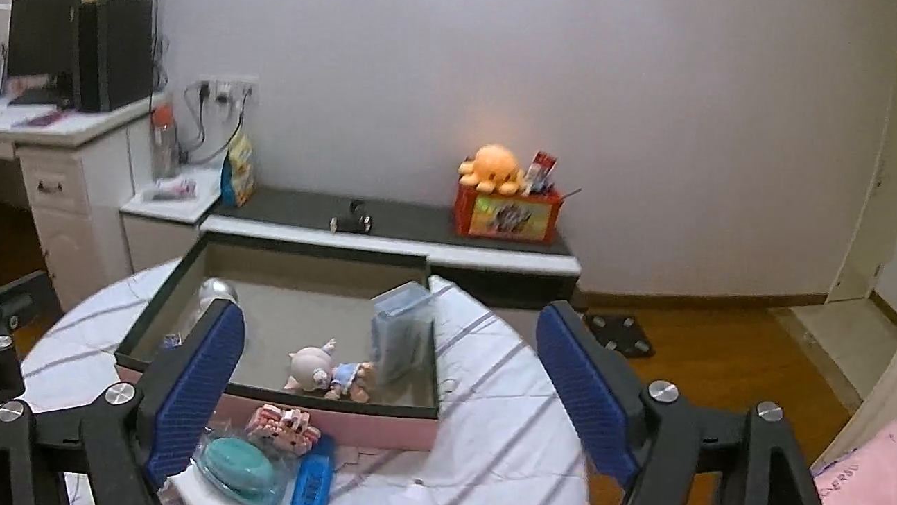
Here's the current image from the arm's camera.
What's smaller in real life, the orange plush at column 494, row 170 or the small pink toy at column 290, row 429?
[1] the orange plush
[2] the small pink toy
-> 2
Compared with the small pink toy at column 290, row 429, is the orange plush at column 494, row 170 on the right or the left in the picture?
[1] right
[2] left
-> 1
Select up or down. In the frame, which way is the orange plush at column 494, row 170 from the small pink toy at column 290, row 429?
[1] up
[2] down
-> 1
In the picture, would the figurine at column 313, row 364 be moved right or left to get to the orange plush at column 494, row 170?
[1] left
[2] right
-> 2
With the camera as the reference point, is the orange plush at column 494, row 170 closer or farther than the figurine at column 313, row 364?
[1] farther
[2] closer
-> 1
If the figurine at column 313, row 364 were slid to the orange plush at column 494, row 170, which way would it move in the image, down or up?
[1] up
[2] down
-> 1
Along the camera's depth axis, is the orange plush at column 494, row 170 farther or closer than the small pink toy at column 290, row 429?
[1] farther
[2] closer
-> 1
